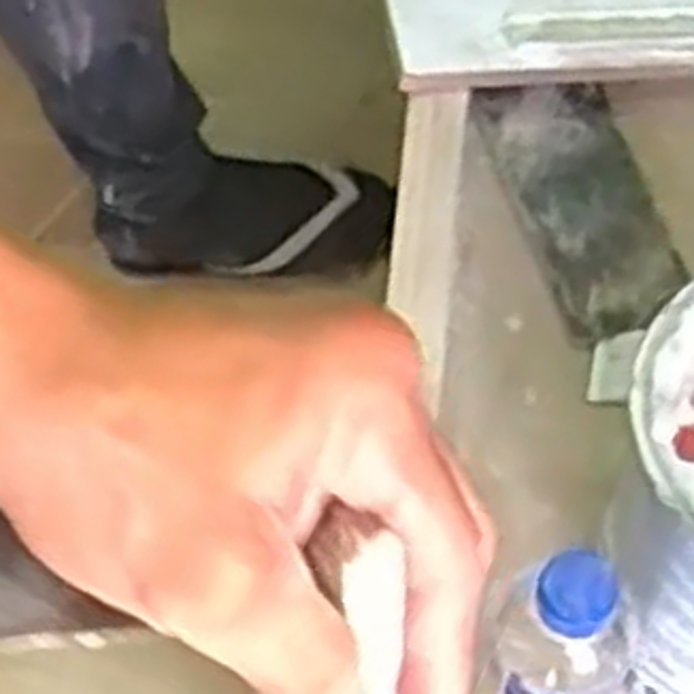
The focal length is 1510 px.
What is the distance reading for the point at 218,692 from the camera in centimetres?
106.0

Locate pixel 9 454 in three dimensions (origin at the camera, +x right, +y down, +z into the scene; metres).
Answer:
(-0.064, 0.020, 0.286)

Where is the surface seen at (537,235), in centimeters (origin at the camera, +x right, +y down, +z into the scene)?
(11.5, -6.7, 92.9)

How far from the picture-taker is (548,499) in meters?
0.84

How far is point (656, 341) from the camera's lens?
25.28 inches

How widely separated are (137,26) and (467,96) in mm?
257

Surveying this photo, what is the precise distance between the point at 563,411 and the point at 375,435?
0.59m

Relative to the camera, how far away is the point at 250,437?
28.1cm

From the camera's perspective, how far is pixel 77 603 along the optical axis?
0.976 feet

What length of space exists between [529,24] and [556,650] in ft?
1.44

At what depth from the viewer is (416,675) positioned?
312 mm

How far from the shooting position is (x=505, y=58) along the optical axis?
3.002 ft

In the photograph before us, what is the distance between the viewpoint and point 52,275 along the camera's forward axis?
0.957 ft

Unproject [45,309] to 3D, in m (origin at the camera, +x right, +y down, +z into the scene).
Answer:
(-0.058, -0.007, 0.293)

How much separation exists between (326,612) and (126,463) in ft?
0.17

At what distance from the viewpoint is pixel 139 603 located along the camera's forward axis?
11.08 inches
